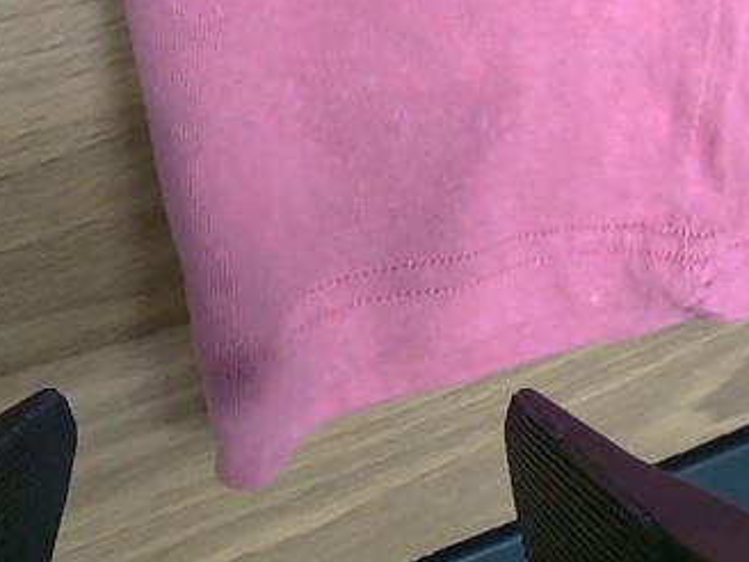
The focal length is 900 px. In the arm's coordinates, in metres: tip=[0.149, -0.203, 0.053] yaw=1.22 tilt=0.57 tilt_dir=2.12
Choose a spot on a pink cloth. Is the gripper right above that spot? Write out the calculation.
Pink cloth: pixel (546, 46)
Going straight down, the gripper lands at: (222, 321)
Gap right in the picture ≈ 0.074 m
Gap up in the picture ≈ 0.048 m
Picture right, in the arm's axes = (cos(yaw), sin(yaw)) = (cos(1.22), sin(1.22)) = (0.344, 0.939)
Picture up, in the arm's axes = (-sin(yaw), cos(yaw)) = (-0.939, 0.344)
Move = gap right * picture right + gap up * picture up = 0.074 * (0.344, 0.939) + 0.048 * (-0.939, 0.344) = (-0.020, 0.086) m
Target = tip + move = (0.149, -0.203) + (-0.020, 0.086) = (0.129, -0.117) m
Length of the move = sqrt((-0.020)^2 + 0.086^2) = 0.088 m
Lined up (within 0.02 m)? 0.088 >= 0.02, so no
